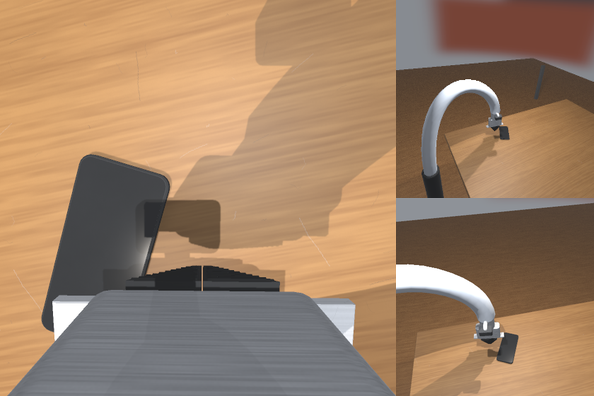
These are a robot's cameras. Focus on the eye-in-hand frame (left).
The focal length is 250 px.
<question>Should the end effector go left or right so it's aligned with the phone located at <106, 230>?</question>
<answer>Pretty sure it's left.</answer>
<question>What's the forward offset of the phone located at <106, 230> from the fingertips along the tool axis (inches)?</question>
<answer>Approx. 1.5 inches.</answer>
